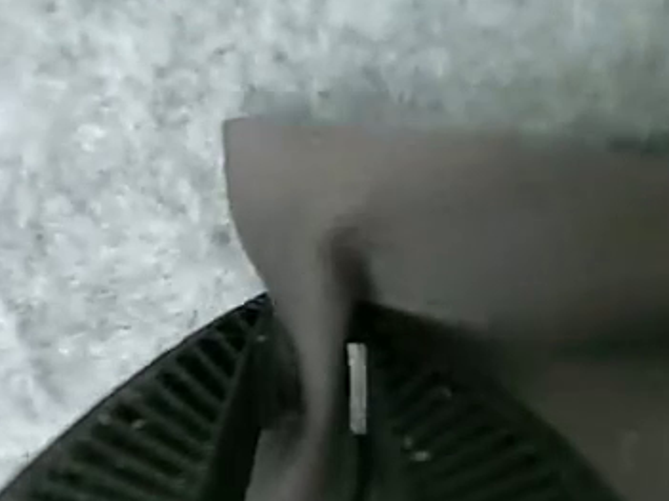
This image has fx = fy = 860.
1. Compare the depth of the surface at (84,448) and the surface at (607,410). Which is farther?
(A) the surface at (607,410) (B) the surface at (84,448)
A
2. Tell me the distance between the camera and the surface at (263,98).
(A) 8.8 inches (B) 4.6 inches
B
3. For this image, determine the depth of the surface at (344,100).
(A) 4.6 inches (B) 8.7 inches
A
4. I'd like the distance from the camera to the surface at (73,82).
(A) 2.8 inches (B) 4.6 inches
B
5. Please verify whether the lens is less than 3 inches from the surface at (10,406).
(A) No (B) Yes
A
